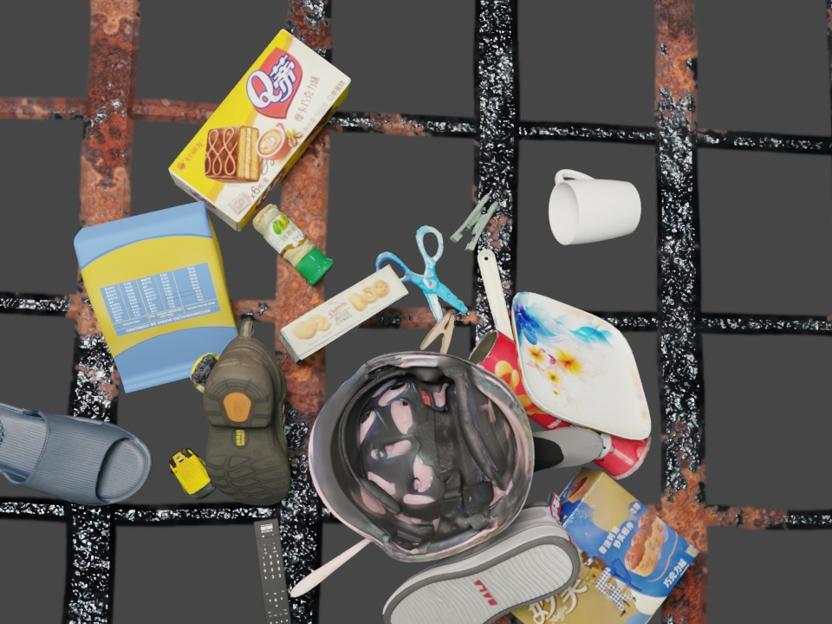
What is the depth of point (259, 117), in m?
0.960
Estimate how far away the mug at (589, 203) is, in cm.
102.0
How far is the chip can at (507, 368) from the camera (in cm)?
97.5
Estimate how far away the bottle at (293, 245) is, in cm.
99.3
